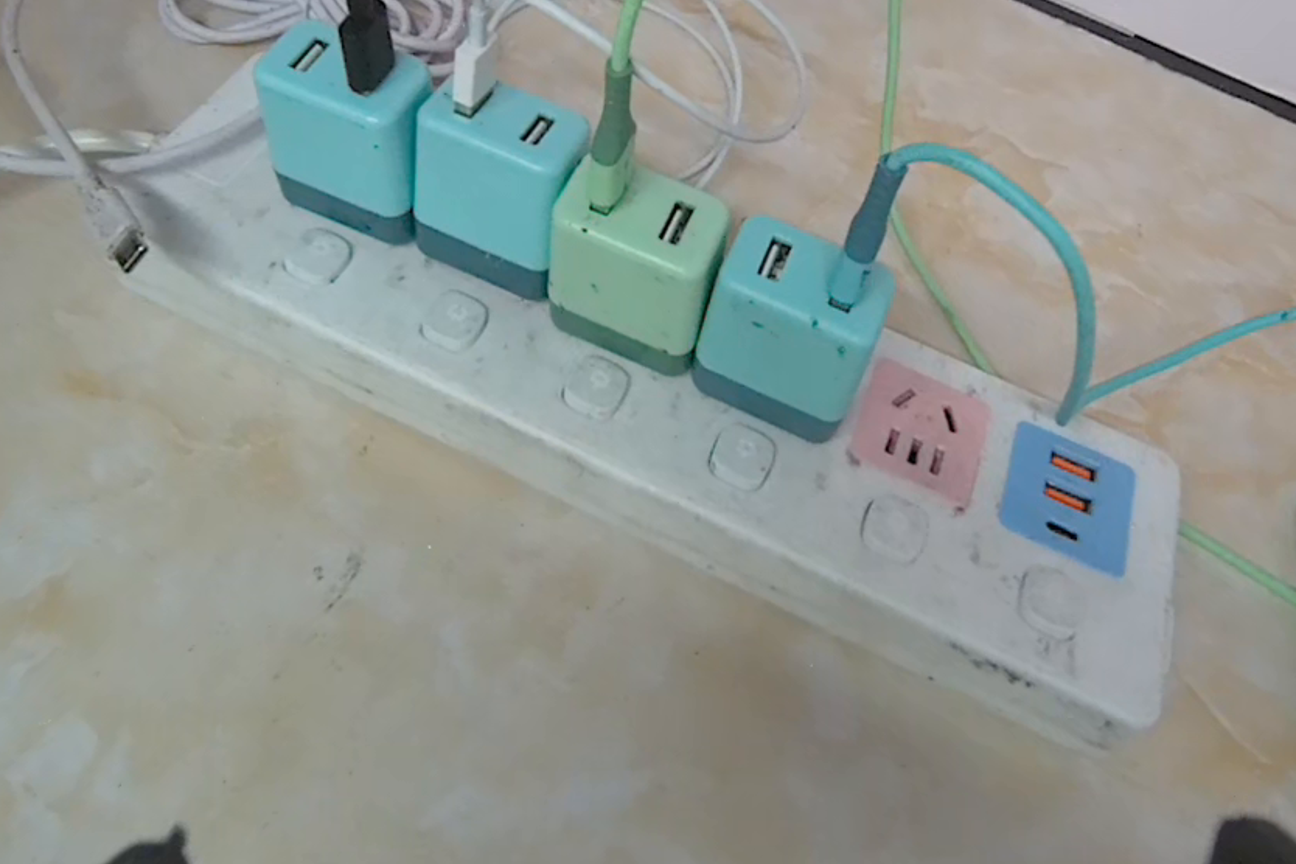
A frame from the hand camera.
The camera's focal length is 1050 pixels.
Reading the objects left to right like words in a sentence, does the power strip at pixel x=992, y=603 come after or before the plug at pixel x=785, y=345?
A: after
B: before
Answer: A
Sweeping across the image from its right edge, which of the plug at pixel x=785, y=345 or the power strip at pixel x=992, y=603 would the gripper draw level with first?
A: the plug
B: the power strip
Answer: B
